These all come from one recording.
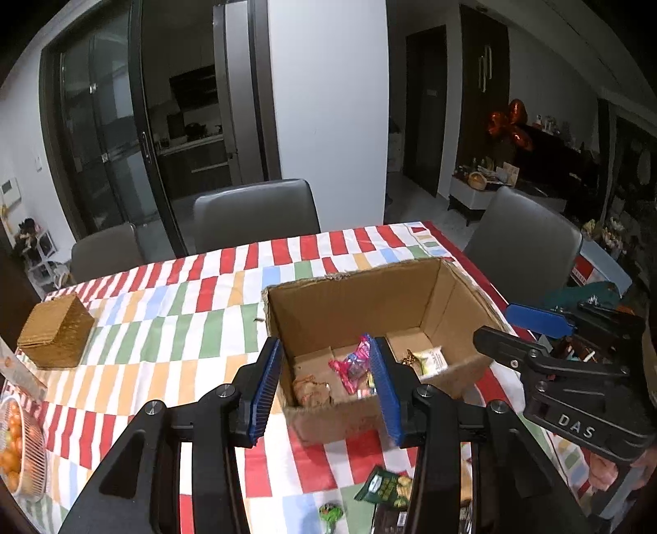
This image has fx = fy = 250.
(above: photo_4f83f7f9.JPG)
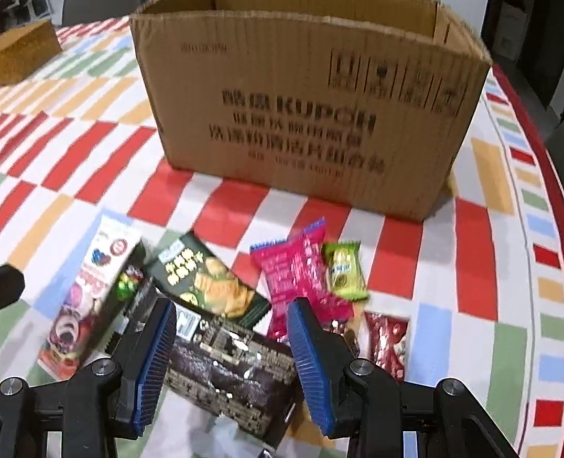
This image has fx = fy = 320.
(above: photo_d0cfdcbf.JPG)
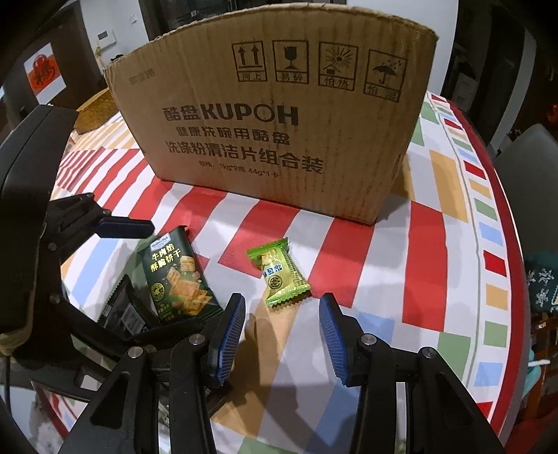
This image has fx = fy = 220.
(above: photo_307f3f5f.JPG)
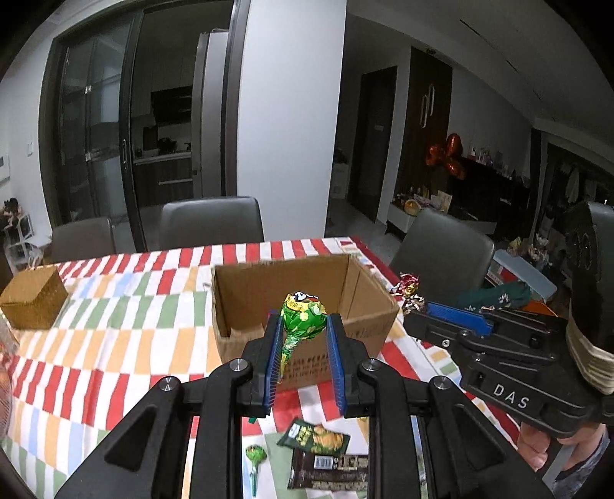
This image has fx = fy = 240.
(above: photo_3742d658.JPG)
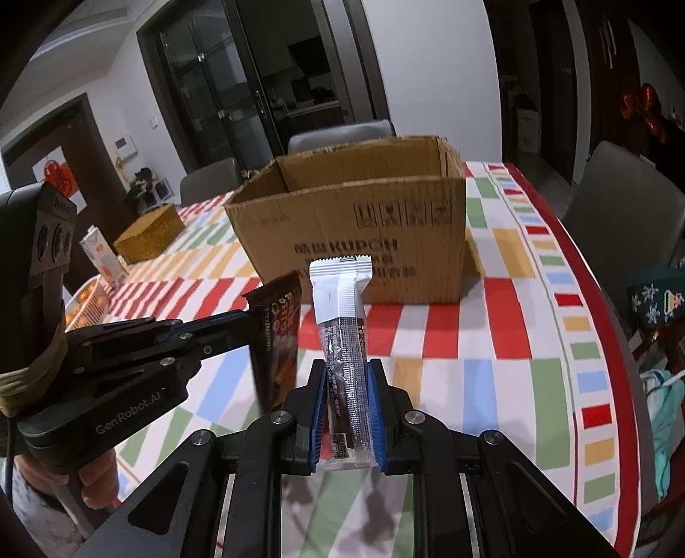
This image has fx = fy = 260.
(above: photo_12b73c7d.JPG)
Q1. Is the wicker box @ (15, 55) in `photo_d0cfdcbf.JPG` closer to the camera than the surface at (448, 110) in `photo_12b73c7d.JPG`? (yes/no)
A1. yes

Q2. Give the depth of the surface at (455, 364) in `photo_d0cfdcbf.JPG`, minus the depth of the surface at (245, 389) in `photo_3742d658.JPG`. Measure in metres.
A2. 0.12 m

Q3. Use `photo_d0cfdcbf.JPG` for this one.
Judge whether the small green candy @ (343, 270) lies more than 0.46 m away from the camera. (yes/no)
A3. no

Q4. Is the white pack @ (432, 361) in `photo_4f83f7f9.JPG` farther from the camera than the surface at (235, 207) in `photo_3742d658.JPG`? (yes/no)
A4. no

